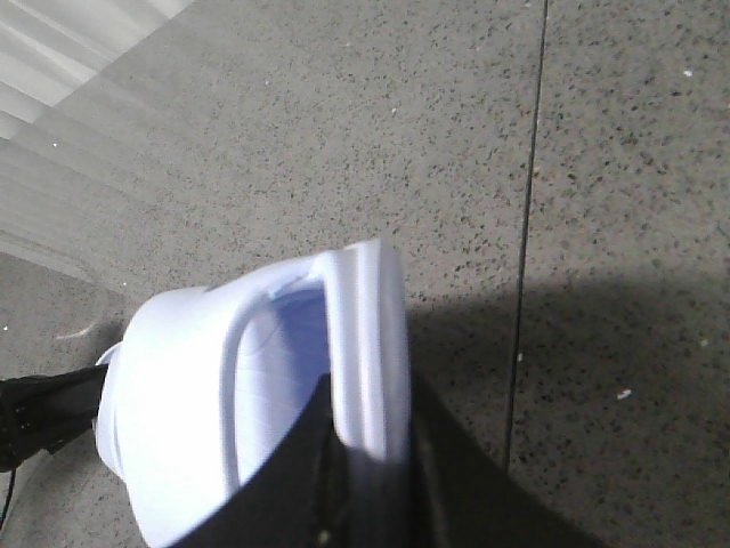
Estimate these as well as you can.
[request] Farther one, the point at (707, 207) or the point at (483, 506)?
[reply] The point at (707, 207) is the farther one.
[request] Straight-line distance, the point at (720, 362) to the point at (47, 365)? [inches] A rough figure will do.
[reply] Roughly 23 inches.
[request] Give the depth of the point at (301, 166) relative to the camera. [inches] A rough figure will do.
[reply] 16 inches or so.
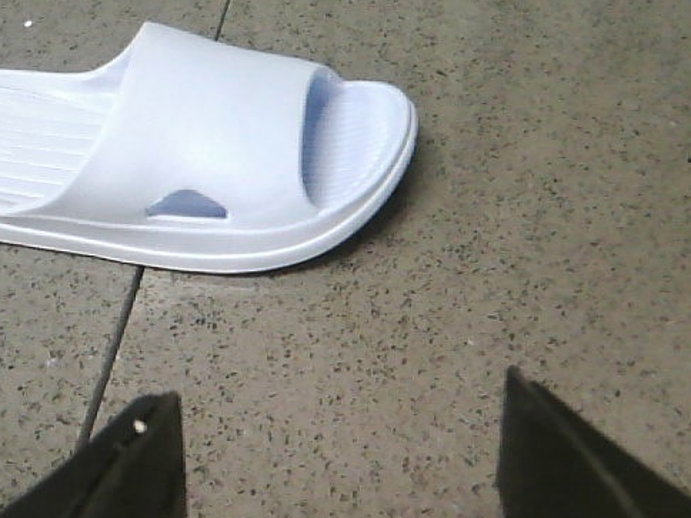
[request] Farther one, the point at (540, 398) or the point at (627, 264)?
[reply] The point at (627, 264) is the farther one.
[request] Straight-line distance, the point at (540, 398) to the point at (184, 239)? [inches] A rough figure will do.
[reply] Roughly 8 inches.
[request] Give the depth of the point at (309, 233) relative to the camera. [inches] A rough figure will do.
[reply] 11 inches or so.
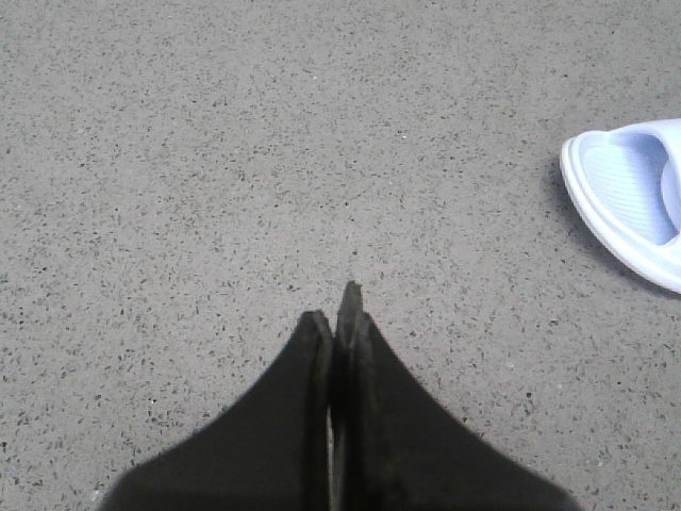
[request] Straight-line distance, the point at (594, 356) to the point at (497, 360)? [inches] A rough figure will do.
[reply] Roughly 2 inches.
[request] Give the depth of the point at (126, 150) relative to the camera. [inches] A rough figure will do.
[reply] 13 inches or so.
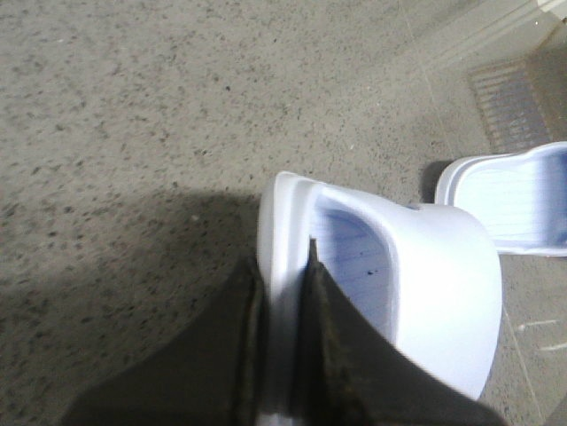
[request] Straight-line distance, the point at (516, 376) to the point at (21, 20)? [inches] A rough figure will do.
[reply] Roughly 16 inches.
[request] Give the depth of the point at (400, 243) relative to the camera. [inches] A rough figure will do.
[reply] 6 inches or so.
